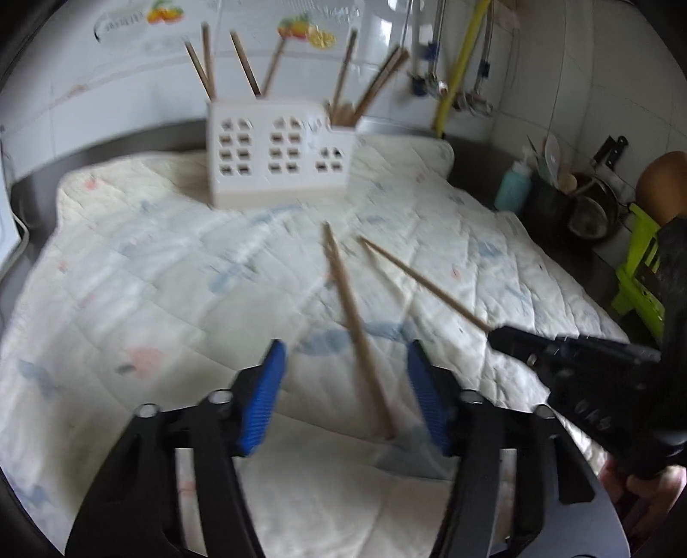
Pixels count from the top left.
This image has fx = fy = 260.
Input: Please compare the spot at pixel (443, 280) and the spot at pixel (302, 429) and say which is nearer to the camera.
Output: The spot at pixel (302, 429), I think.
Input: Who is nearer to the camera, the spot at pixel (144, 383) or the spot at pixel (136, 162)?
Output: The spot at pixel (144, 383).
Input: What distance is the spot at pixel (521, 238) from the camera at? (Unit: millimeters) A rough figure will do.
Output: That's 372mm.
Input: What's the depth of the spot at pixel (276, 224) in this frame? (Unit: millimeters) A rough figure will do.
Output: Its depth is about 294mm.
Input: how far is it the spot at pixel (144, 383) to the spot at pixel (302, 429)
(Unit: millimeters) A rough figure will do.
Output: Somewhere around 108mm.
Input: How far off is the spot at pixel (302, 122) from whoever took this picture? (Unit: millimeters) A rough figure will do.
Output: The spot at pixel (302, 122) sits about 274mm away.
